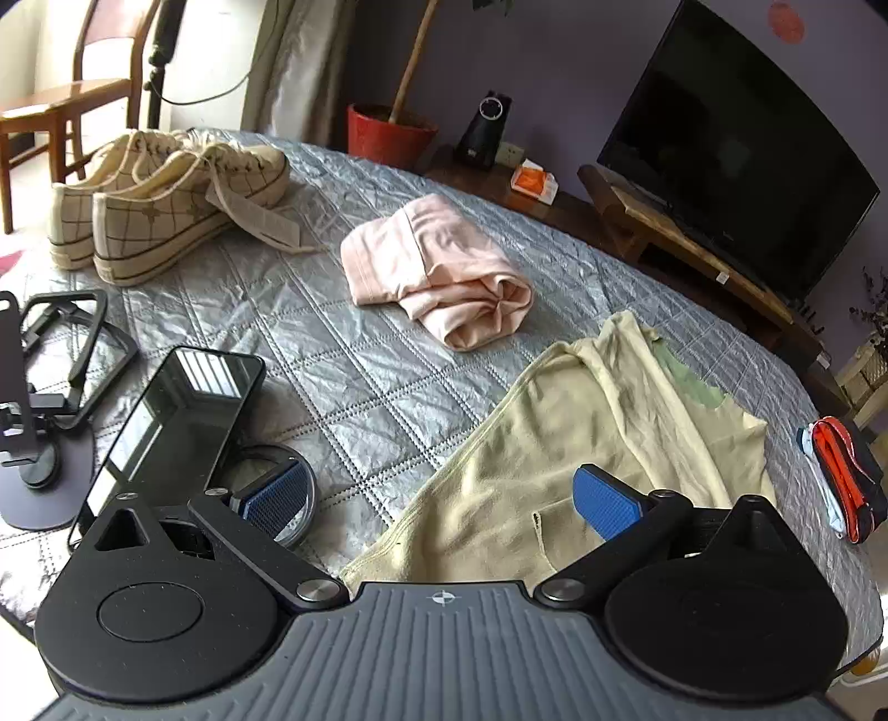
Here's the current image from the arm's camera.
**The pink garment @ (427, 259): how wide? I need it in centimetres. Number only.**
16.5

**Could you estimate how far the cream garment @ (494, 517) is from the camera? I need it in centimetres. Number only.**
24.7

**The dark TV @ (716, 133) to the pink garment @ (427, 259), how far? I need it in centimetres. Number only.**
114.0

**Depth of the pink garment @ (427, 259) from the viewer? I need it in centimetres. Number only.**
34.7

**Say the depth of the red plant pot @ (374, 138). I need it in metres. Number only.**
0.908

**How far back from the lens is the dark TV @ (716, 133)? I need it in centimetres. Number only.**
86.7

